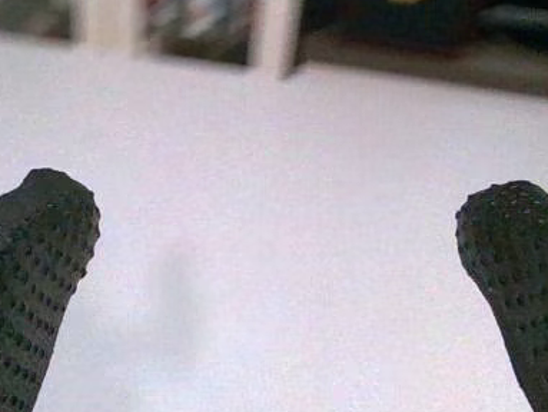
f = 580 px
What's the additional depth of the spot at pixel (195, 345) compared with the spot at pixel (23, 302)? The gap is 200 millimeters.
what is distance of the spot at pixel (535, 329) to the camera The depth is 88 millimeters.
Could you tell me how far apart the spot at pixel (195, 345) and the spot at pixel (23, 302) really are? About 207 millimeters apart.
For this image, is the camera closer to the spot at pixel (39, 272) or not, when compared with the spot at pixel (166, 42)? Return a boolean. true
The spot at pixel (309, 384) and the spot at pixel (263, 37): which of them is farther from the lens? The spot at pixel (263, 37).
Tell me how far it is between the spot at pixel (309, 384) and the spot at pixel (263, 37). I get 889 millimeters.
